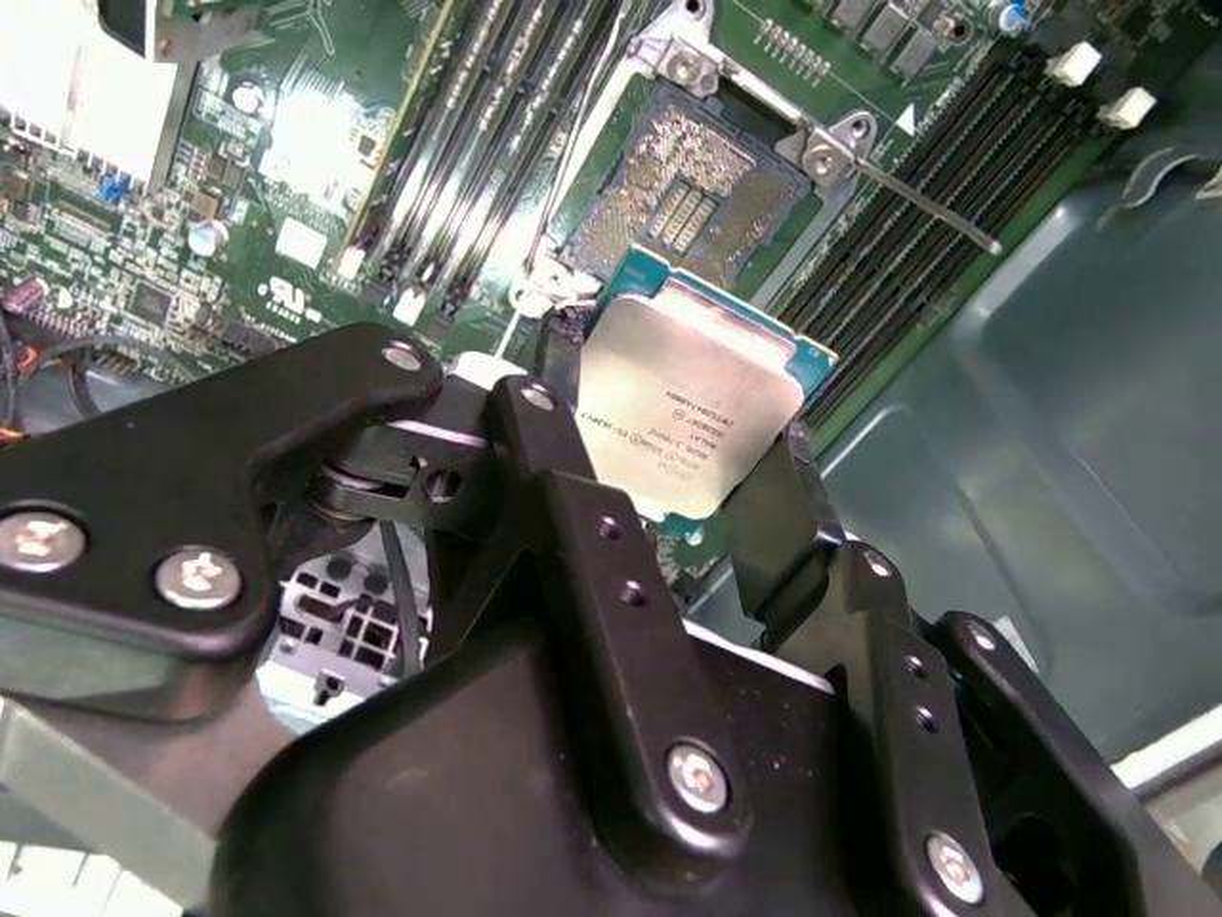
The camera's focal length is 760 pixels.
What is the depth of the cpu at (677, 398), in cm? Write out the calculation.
Actual span: about 4.3 cm
Endpoints: (581, 343), (765, 448)
Span in pixels = sqrt((765 - 581)^2 + (448 - 343)^2) = 212 px
Depth = focal length * actual span / span in pixels = 760 * 4.3 / 212 = 15.4 cm
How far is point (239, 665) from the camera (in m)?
0.06
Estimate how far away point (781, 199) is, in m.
0.22
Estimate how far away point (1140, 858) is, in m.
0.08
